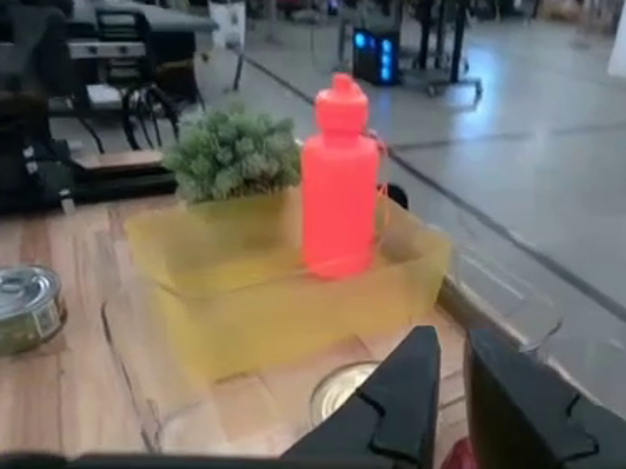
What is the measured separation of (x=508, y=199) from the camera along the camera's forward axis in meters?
2.881

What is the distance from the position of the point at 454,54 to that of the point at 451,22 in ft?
2.167

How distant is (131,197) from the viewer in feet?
2.418

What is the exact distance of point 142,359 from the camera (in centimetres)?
45.8

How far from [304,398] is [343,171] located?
0.205 metres

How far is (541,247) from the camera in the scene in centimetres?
240.1

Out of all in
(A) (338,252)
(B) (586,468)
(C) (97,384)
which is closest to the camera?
(B) (586,468)

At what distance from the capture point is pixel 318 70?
17.543 ft

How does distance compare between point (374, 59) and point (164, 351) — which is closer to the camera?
point (164, 351)

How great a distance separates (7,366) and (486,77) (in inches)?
225.98

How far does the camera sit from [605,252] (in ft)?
7.792

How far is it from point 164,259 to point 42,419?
190mm

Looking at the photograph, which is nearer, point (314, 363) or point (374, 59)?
point (314, 363)

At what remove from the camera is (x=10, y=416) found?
1.337 feet

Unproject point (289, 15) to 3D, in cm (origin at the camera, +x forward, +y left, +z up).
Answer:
(617.6, 23.2, 240.9)

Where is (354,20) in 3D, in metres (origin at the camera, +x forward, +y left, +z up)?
(5.344, -0.421, 2.076)

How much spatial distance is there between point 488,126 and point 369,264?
384.4 cm

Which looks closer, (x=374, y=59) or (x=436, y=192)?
(x=436, y=192)

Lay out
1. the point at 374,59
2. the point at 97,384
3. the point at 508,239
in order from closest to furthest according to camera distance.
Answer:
the point at 97,384
the point at 508,239
the point at 374,59

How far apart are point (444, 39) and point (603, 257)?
359.8 centimetres

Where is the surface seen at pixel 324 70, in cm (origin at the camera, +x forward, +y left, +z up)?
(536.4, -13.2, 158.3)

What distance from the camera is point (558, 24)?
644.0cm

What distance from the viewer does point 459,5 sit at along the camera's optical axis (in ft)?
15.193
